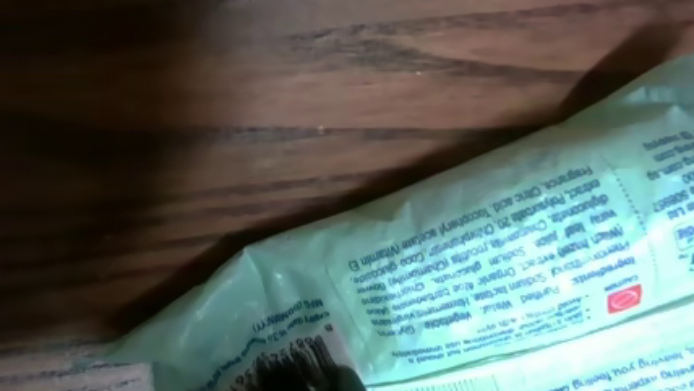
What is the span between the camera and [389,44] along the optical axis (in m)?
0.088

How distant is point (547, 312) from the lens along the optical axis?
8.8 cm

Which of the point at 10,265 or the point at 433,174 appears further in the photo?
the point at 433,174

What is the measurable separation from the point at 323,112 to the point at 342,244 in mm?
22

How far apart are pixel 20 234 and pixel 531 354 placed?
0.277 ft

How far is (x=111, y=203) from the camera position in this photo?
0.080 meters

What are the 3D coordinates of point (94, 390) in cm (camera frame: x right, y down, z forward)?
(-4.5, 3.5, 9.0)

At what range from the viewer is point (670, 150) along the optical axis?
0.089m

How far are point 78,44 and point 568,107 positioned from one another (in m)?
0.088

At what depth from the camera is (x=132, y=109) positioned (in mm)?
76

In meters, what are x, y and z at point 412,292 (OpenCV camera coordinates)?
(0.010, 0.016, 0.085)

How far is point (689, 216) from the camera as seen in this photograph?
8.7 centimetres

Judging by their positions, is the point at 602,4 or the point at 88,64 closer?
the point at 88,64

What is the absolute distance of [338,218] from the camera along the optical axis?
9.1 centimetres

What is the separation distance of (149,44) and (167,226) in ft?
0.094

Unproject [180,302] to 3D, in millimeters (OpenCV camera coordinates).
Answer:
(-28, 18, 85)

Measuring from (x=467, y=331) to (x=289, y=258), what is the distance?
0.103 ft

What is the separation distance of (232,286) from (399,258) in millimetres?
27

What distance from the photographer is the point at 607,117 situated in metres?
0.097

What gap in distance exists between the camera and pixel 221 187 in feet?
0.280
